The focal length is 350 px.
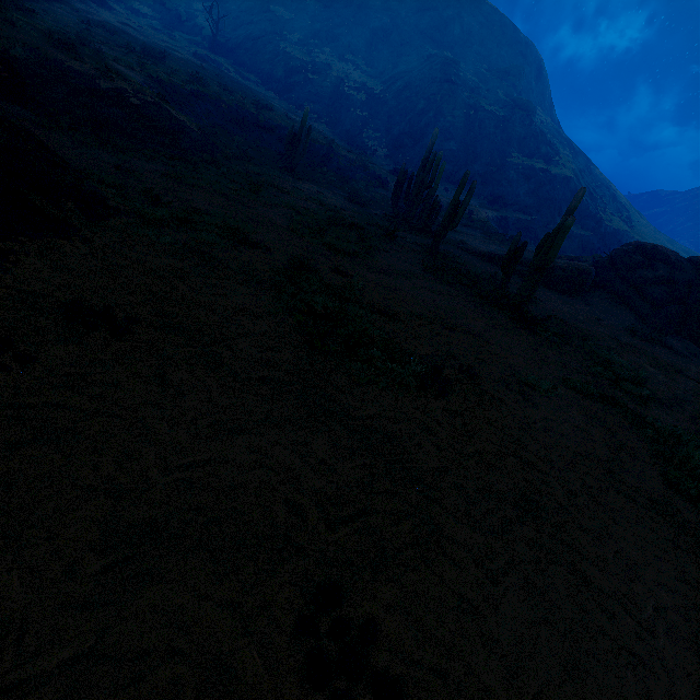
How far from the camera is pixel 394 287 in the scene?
953cm

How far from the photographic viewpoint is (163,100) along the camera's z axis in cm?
1903

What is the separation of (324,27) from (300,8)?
6125 mm

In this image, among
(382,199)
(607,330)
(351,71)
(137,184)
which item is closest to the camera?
(137,184)

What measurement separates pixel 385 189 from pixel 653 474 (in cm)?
3408

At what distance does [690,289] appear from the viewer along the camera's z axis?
1712 centimetres

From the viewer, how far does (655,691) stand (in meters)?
2.52

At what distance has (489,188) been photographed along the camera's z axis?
4719 centimetres

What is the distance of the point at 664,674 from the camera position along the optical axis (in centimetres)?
266

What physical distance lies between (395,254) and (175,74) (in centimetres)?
2608

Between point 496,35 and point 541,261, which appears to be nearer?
point 541,261

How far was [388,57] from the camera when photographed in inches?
2549

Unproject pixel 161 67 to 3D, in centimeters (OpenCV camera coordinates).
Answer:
(-1413, -2118, 2622)

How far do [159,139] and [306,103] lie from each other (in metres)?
42.5

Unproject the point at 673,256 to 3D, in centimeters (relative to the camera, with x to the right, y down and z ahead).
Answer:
(1786, -517, 1934)

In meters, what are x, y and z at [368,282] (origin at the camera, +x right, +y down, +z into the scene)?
(0.47, -1.74, 9.07)

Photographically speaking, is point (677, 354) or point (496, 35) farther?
point (496, 35)

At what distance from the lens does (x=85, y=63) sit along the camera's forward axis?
15.6 m

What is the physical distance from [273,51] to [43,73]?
180 feet

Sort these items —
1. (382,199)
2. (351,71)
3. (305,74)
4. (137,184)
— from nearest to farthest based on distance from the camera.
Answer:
1. (137,184)
2. (382,199)
3. (305,74)
4. (351,71)

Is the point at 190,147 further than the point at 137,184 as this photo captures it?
Yes

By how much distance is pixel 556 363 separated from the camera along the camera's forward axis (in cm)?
824

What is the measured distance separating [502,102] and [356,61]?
26.6m
